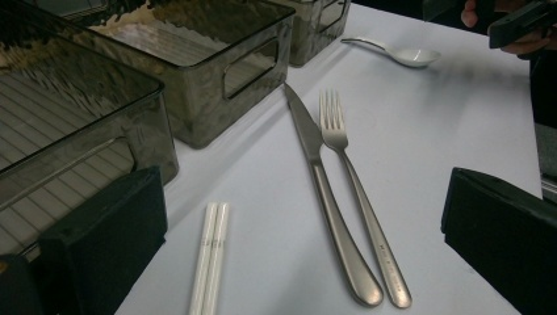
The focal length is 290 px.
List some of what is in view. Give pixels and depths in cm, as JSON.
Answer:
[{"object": "silver metal knife", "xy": [322, 183], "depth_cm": 22.3}, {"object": "silver metal fork", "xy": [357, 190], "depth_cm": 22.1}, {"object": "white spoon", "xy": [401, 54], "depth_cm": 38.3}]

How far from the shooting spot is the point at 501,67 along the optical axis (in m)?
0.400

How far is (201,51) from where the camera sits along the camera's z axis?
36.3 centimetres

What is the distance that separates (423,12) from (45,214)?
0.407 m

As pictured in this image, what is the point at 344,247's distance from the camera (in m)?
0.187

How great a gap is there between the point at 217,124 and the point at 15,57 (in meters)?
0.222

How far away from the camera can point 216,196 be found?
214 mm

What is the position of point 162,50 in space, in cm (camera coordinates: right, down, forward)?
(-14.8, -13.7, 36.1)

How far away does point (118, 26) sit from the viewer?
1.264ft

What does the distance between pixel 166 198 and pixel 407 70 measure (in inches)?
13.23

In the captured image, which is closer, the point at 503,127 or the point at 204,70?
the point at 204,70

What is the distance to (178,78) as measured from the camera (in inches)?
7.68

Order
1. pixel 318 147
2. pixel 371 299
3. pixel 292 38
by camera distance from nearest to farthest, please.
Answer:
pixel 371 299, pixel 318 147, pixel 292 38

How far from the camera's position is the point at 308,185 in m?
0.228

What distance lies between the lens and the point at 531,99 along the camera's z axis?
34.8cm

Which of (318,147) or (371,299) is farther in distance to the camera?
(318,147)

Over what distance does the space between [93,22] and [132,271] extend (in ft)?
1.329

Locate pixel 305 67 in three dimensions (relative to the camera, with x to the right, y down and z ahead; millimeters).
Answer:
(34, -114, 359)
